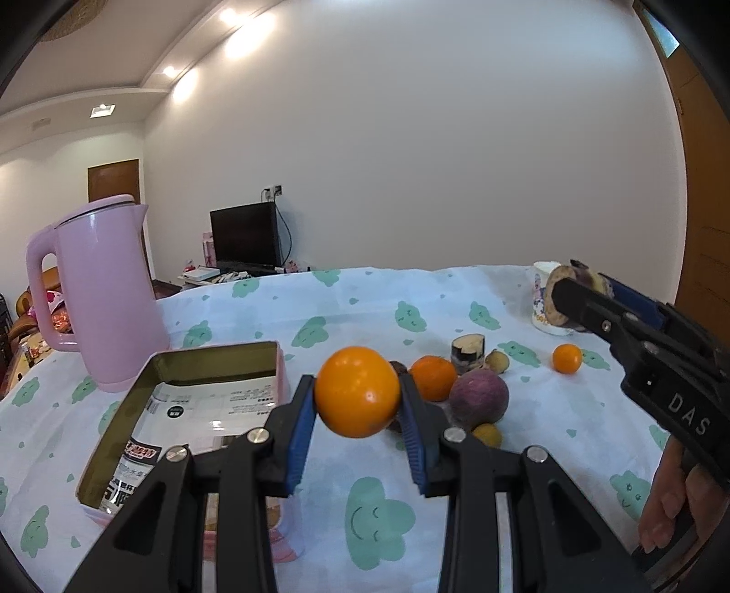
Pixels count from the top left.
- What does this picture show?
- A black gripper holds a round orange fruit above a table with a patterned cloth, an open tin, a pink jug and several other round items.
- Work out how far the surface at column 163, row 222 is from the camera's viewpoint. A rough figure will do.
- 2755 mm
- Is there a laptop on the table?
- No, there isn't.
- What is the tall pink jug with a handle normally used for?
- It is normally used for holding and pouring liquids such as water.
